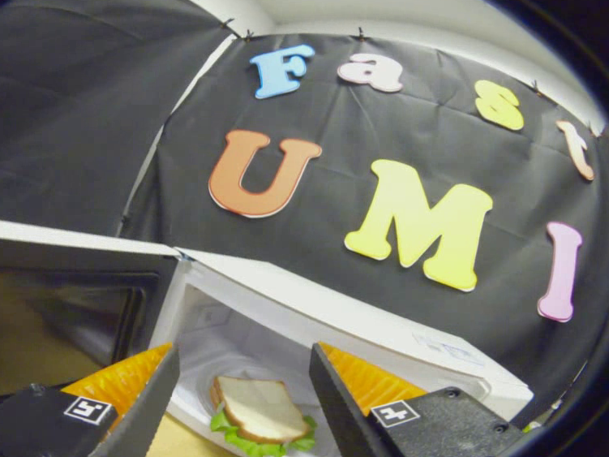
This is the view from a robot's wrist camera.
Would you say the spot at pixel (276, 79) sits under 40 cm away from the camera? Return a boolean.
false
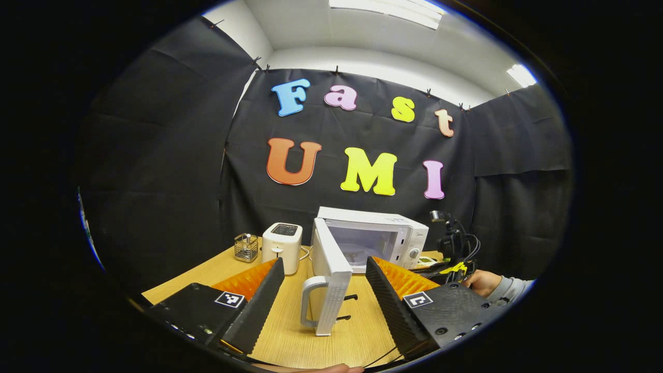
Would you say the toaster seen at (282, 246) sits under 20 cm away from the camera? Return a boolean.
false
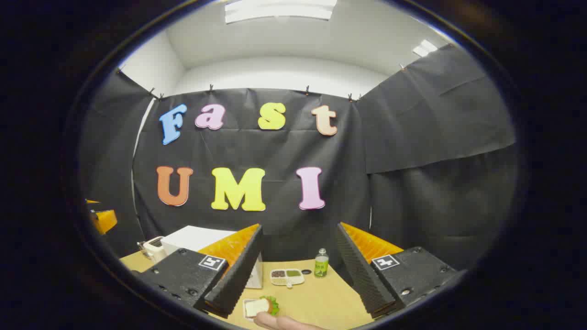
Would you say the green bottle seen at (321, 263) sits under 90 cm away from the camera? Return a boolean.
true
